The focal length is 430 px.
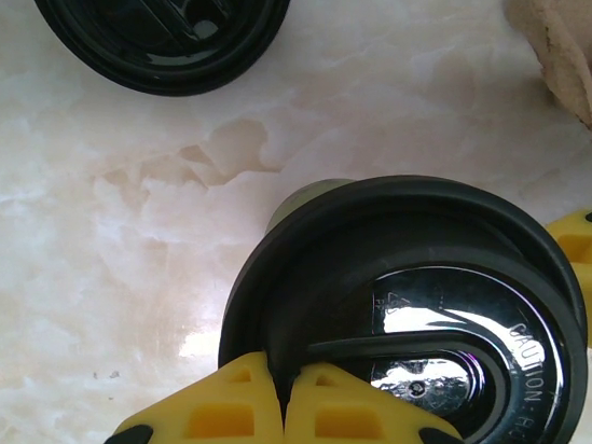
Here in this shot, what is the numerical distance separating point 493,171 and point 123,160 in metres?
0.173

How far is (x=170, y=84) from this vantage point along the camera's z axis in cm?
15.4

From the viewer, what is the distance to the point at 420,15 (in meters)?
0.186

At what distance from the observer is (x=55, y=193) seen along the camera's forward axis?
0.190 m

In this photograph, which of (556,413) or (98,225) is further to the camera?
(98,225)

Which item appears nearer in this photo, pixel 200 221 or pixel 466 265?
pixel 466 265

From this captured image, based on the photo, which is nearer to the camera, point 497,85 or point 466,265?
point 466,265

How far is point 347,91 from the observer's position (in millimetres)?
191

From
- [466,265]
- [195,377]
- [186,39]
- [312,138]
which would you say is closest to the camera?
[466,265]

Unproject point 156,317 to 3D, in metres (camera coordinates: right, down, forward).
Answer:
(-0.069, 0.047, 0.208)

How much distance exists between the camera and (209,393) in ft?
0.242

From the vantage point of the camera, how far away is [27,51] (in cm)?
17.6

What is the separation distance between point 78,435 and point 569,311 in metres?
0.237

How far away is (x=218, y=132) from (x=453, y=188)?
0.406ft

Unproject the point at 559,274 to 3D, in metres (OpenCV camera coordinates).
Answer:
(0.059, 0.012, 0.097)

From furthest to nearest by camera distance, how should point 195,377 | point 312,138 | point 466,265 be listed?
1. point 195,377
2. point 312,138
3. point 466,265

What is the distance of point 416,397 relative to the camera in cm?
9.6

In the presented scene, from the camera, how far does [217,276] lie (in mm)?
206

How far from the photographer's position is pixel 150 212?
0.196 metres

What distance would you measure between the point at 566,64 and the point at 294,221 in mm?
121

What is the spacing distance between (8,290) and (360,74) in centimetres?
19.5

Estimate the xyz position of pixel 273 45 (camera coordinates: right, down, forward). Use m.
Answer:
(-0.010, -0.076, 0.184)
